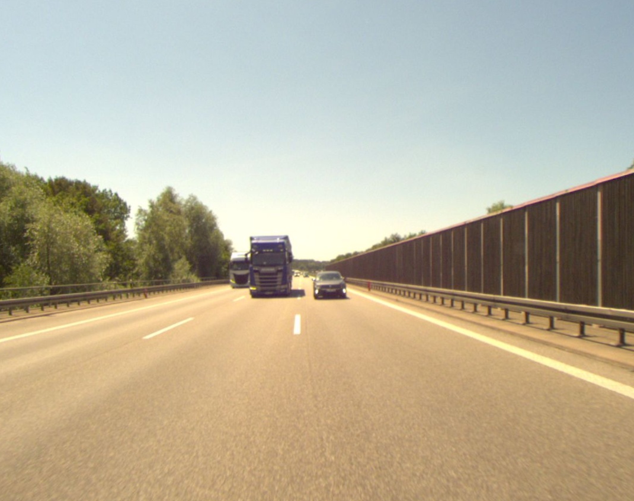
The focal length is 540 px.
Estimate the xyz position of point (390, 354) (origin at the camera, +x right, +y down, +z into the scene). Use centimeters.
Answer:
(141, 204, 1036)

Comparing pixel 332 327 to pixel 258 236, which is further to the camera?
pixel 258 236

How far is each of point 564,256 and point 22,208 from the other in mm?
35459

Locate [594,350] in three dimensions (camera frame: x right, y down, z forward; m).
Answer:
(4.97, 1.82, 9.65)

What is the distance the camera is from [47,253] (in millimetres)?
34536

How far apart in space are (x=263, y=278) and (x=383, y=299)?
897 centimetres

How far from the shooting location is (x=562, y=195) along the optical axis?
45.6 feet

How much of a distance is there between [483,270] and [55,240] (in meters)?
27.7

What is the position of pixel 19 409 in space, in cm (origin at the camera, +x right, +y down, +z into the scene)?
(-383, 205, 679)

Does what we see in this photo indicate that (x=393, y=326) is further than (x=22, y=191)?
No

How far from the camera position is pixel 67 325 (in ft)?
60.5

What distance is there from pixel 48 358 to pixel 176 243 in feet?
168

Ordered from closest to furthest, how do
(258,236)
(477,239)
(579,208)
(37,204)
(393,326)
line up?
1. (579,208)
2. (393,326)
3. (477,239)
4. (258,236)
5. (37,204)

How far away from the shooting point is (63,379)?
873 centimetres

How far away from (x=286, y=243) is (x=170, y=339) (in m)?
20.7

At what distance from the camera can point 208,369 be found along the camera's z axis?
9353 millimetres

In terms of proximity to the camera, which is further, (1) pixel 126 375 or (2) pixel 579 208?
(2) pixel 579 208

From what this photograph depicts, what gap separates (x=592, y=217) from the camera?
12503mm

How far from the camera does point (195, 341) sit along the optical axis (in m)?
13.2

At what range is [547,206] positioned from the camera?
14.8 m

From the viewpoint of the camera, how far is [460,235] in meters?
22.9

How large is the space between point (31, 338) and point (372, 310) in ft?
38.6

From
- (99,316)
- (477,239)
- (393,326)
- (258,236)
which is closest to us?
(393,326)
